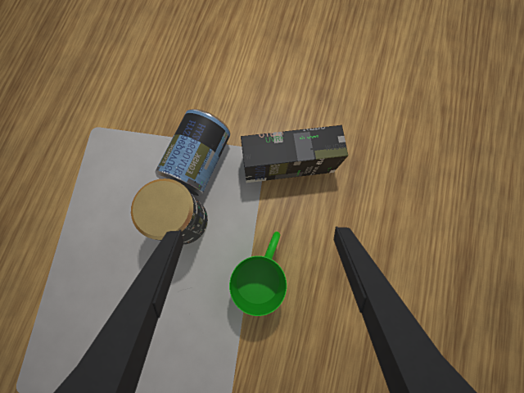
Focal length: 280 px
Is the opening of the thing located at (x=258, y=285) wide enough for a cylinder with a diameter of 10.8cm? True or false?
False.

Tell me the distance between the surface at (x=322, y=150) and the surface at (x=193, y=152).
Around 17.6cm.

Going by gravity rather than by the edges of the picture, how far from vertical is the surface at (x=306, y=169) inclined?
Around 0°.

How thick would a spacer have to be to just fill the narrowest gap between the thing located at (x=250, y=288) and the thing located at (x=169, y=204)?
Around 7.3cm.

